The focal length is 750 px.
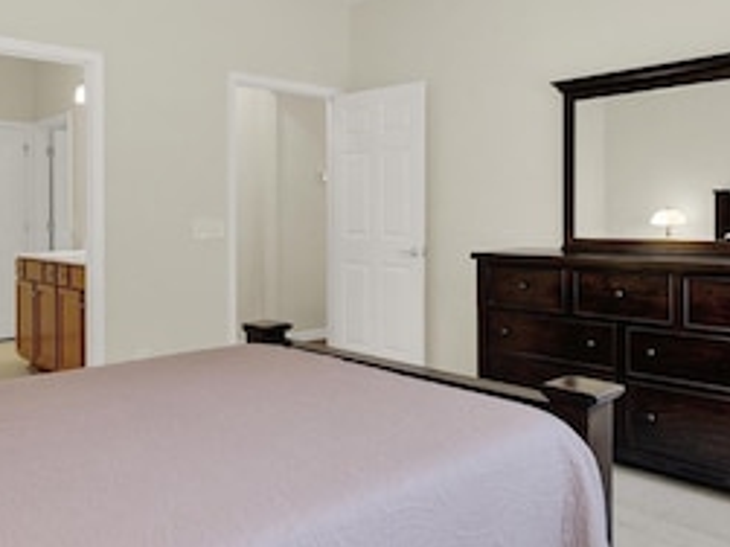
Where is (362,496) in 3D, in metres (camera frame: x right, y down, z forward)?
(0.00, 0.38, 1.32)

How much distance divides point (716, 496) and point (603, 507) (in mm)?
1588

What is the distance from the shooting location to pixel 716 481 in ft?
9.49

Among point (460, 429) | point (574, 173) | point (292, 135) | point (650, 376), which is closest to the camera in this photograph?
point (460, 429)

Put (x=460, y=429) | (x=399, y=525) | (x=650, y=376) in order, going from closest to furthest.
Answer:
(x=399, y=525)
(x=460, y=429)
(x=650, y=376)

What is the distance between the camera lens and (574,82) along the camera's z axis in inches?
148

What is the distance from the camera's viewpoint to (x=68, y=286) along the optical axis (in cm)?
480

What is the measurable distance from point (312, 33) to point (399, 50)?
630 millimetres

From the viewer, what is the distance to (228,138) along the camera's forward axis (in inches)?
182

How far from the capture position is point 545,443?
1622 mm

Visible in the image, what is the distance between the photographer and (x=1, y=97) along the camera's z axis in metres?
6.66

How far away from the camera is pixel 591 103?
3759 mm

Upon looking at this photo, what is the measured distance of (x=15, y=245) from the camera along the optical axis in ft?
22.1

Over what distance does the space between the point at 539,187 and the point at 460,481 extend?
2.89 meters

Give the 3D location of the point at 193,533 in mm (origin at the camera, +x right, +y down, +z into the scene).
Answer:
(-258, 395, 1171)

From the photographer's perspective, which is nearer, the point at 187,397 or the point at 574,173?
the point at 187,397

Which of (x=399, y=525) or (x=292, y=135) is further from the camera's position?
(x=292, y=135)

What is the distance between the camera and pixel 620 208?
11.9 ft

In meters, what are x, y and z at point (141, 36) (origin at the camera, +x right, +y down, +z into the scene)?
(-1.26, -1.35, 4.23)

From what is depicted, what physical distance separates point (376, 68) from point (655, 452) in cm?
312

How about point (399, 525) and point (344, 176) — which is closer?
point (399, 525)

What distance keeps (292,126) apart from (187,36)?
2105 millimetres

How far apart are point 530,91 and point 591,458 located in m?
2.85
